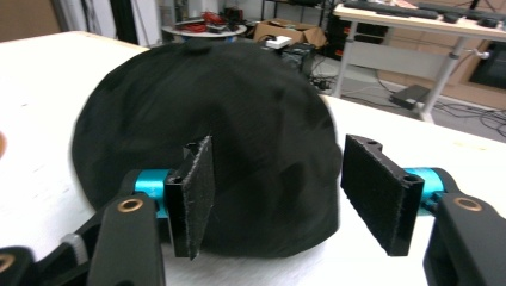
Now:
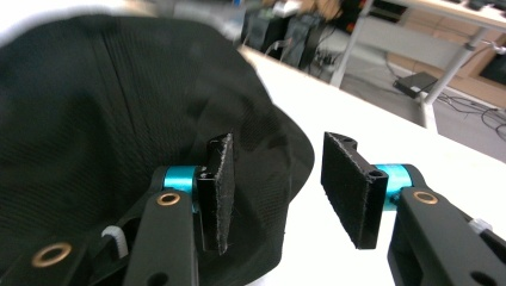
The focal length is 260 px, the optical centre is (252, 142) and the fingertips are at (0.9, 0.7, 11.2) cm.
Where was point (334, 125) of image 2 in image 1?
[352, 129]
